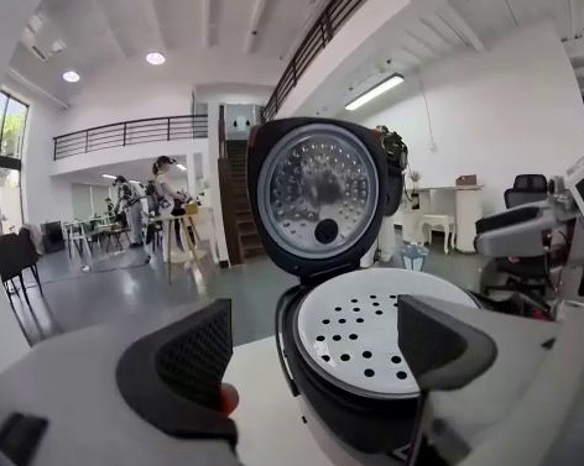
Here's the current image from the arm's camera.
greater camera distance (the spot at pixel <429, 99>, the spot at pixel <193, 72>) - the spot at pixel <193, 72>
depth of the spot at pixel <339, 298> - 0.30 m
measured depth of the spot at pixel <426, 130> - 1.96 m
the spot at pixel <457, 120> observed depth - 1.51 m
